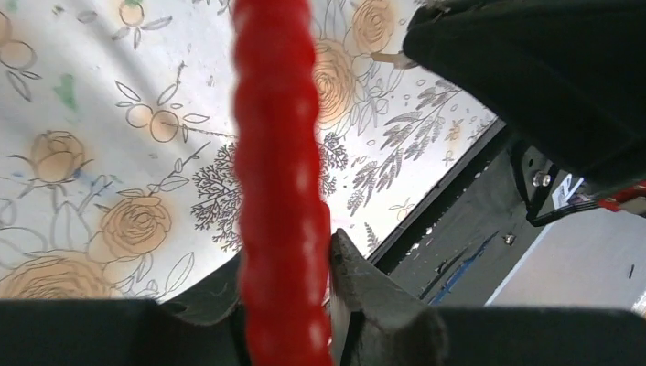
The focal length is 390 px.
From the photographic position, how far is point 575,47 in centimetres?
11.7

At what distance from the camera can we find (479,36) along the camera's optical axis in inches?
5.09

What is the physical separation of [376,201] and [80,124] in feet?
0.52

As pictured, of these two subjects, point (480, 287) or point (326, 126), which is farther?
point (480, 287)

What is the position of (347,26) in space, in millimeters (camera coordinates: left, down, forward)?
(-12, -76, 191)

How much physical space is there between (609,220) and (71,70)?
1.782 feet

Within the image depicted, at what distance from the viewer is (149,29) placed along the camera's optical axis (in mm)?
142

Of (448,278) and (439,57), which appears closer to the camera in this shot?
(439,57)

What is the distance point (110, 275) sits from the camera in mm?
157

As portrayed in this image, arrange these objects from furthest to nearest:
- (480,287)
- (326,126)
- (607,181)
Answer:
(480,287)
(326,126)
(607,181)

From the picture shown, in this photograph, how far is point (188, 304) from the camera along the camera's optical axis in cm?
7.5

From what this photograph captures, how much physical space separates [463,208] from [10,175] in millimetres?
261

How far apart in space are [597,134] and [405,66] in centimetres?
10.7

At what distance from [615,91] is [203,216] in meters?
0.16

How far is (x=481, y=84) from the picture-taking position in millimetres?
142

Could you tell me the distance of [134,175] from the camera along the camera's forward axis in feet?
0.50

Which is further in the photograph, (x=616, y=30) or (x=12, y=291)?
(x=12, y=291)

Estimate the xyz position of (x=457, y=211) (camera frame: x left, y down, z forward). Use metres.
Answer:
(-0.096, 0.021, 0.284)

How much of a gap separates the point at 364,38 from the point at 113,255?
0.15 metres

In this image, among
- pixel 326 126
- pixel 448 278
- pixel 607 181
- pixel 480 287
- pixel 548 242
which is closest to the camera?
pixel 607 181

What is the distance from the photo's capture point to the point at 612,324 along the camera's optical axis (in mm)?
34

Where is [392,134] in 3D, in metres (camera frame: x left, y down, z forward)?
(-0.039, -0.027, 0.228)

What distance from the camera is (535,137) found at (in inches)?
5.67
